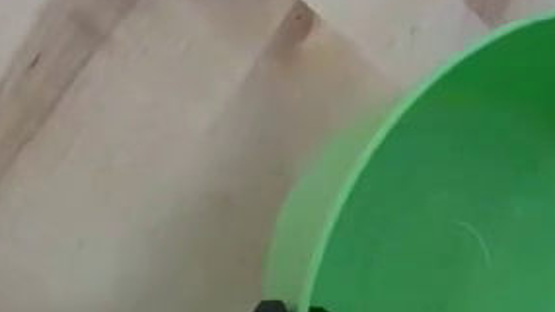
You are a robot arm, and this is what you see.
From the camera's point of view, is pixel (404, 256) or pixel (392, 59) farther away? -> Pixel (392, 59)
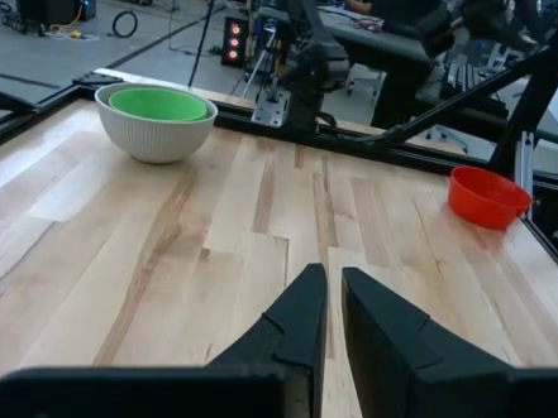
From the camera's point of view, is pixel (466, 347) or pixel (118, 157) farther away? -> Pixel (118, 157)
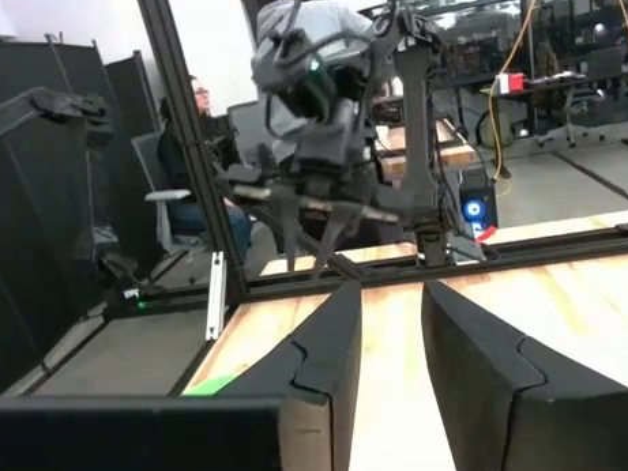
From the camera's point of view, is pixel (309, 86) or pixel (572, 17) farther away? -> Pixel (572, 17)
